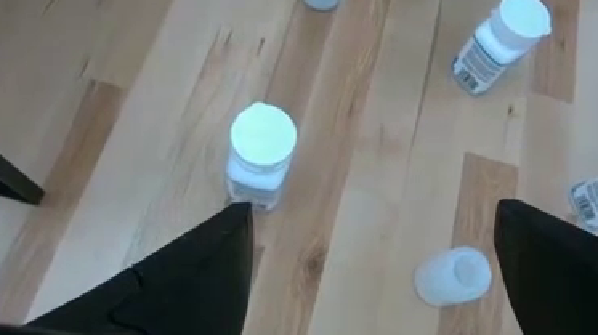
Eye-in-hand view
Taking its longest dimension, the white bottle at (517, 26) measures about 9 cm.
From the lens, the cap at (263, 130) is about 30 cm away.
Edge to edge, the cap at (263, 130) spans 4 cm.
